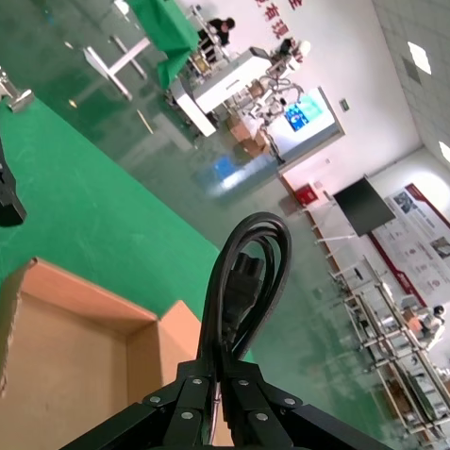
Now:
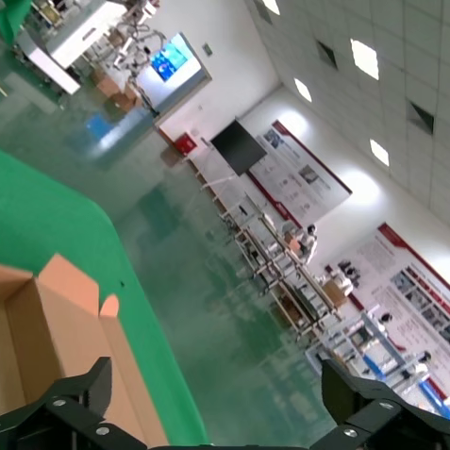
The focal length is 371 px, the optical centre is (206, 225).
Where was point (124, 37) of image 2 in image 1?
[263, 89]
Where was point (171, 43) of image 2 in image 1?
[307, 96]
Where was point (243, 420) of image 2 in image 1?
out of view
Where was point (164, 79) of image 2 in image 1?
[295, 129]
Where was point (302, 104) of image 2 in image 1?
[445, 169]
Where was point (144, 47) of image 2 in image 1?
[281, 99]
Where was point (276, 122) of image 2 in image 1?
[411, 185]
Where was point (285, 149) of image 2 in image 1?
[417, 216]
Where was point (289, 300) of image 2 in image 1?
[398, 386]
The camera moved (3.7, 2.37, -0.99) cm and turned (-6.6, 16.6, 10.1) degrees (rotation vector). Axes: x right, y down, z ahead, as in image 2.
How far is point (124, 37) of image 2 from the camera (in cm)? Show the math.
Same point in image 1: (263, 89)
Lens distortion: small
With the camera's turn undone = (263, 89) rotated by (6.6, -16.6, -10.1) degrees = (125, 38)
Parallax in x = 125 − 124 = 1 px, too small to triangulate
Estimated depth ≈ 474.2 cm
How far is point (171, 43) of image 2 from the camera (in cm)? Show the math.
Same point in image 1: (307, 96)
Lens distortion: small
With the camera's turn undone = (307, 96) rotated by (6.6, -16.6, -10.1) degrees = (171, 43)
Parallax in x = 171 − 171 = 0 px, too small to triangulate
Estimated depth ≈ 537.8 cm
